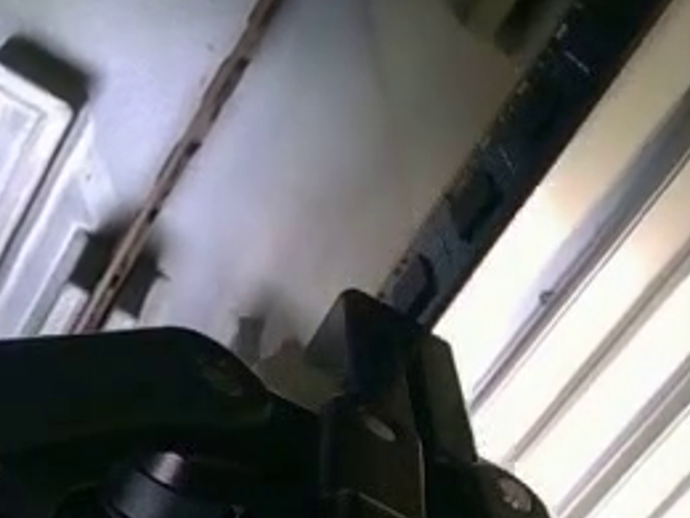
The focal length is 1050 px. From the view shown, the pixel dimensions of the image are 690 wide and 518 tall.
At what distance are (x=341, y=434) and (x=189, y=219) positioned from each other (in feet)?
0.36

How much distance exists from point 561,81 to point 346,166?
0.07m

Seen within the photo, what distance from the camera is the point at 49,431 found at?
0.09 m

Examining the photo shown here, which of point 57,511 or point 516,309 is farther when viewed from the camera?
point 516,309

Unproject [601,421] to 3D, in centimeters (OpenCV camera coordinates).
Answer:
(5.9, 3.7, 23.9)

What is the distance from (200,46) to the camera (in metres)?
0.20

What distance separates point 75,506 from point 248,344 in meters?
0.12

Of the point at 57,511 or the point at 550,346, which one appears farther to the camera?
the point at 550,346

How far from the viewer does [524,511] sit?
114mm

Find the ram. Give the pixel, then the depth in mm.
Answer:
(258,41), 199 mm

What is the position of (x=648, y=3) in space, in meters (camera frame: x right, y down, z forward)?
(0.039, -0.032, 0.138)

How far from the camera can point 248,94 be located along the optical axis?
20.3 cm

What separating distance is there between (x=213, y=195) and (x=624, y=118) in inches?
3.28

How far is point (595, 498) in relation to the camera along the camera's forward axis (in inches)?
9.72

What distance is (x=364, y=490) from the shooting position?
0.325ft

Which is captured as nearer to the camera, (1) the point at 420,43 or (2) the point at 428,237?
(2) the point at 428,237

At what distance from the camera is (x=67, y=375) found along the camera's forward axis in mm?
97

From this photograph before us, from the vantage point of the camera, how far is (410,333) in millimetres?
147
